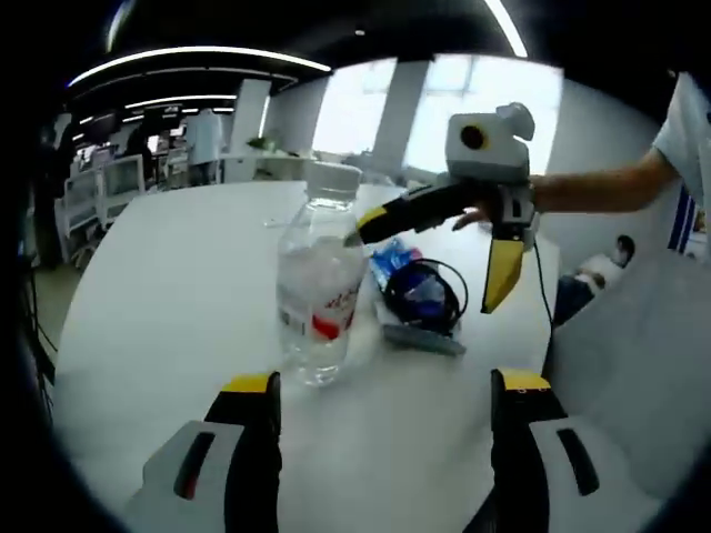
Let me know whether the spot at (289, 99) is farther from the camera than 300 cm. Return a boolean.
True
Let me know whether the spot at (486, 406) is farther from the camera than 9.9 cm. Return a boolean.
True
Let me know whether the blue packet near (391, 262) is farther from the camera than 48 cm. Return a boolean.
False
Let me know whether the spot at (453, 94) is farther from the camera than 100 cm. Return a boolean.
True
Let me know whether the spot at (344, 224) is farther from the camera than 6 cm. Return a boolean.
True
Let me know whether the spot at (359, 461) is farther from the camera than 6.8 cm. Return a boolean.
True
